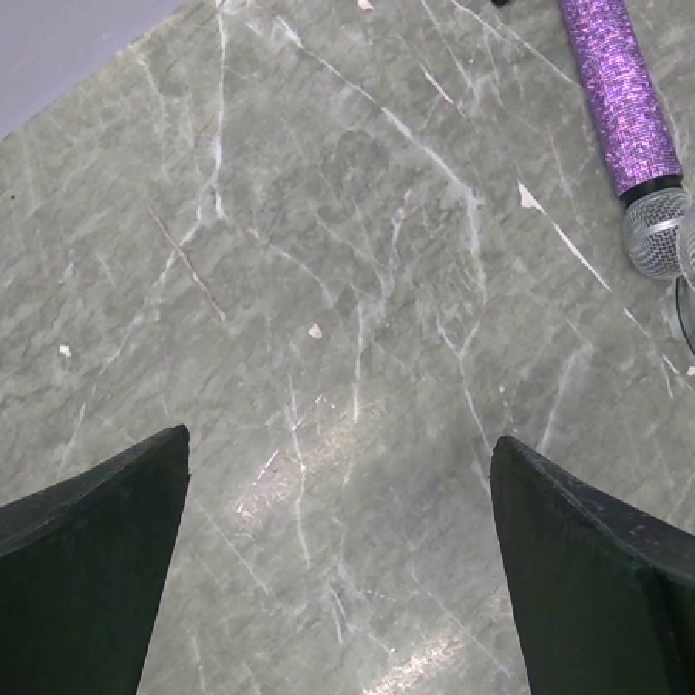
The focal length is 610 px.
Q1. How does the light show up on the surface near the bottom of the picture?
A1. As pale, shiny reflections

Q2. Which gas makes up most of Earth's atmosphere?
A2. Nitrogen

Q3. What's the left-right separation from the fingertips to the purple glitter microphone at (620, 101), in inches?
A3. Right by 6.7 inches.

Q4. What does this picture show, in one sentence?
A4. It shows a gripper's view of a worn, marble-patterned grey surface with a glittery purple microphone near the right edge.

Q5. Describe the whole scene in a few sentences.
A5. A grey marble-patterned surface with pale veins and scuffs fills most of the view. A sparkly purple microphone with a silver mesh head lies at the upper right, with another mesh head partly cut off beside it. Two dark gripper fingers reach in from the bottom corners, and a plain lavender-grey area shows at the top left.

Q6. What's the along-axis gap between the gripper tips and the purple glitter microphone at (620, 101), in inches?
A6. Roughly 12.2 inches.

